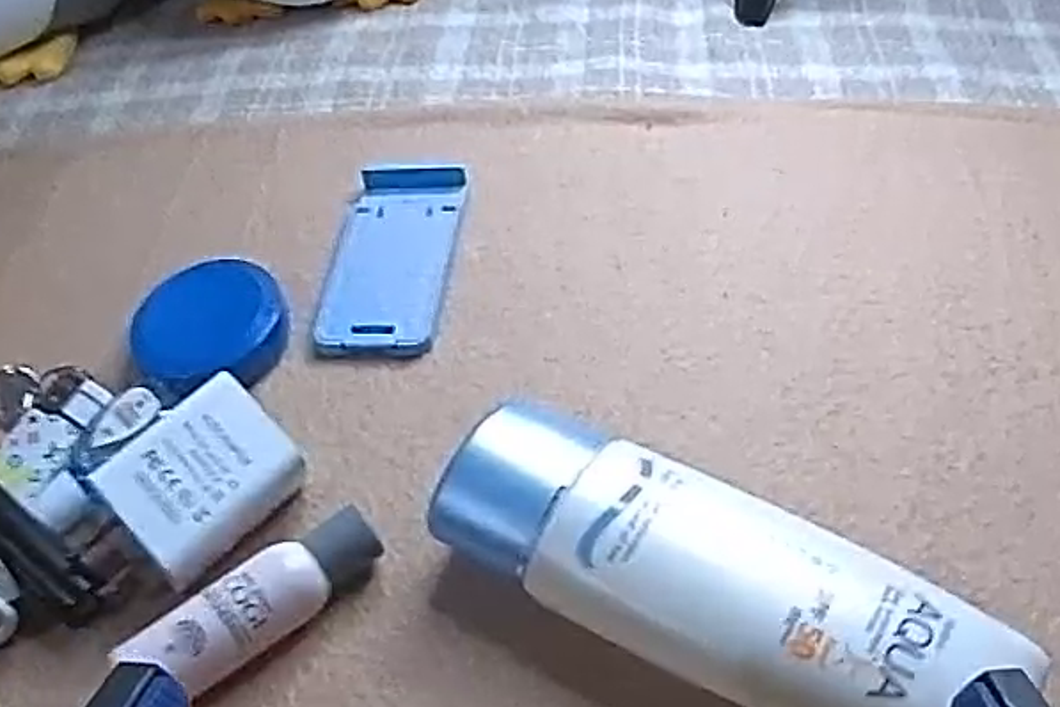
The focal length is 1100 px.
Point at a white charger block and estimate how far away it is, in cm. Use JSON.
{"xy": [197, 473], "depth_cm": 25.9}
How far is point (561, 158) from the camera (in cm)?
36.8
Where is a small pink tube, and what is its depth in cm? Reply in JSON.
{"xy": [251, 606], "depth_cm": 24.2}
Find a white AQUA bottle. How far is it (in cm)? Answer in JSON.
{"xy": [735, 588], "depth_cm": 22.6}
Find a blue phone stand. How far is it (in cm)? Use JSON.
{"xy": [393, 269], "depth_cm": 33.1}
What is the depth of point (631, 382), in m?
0.301
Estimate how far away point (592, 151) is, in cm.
37.0
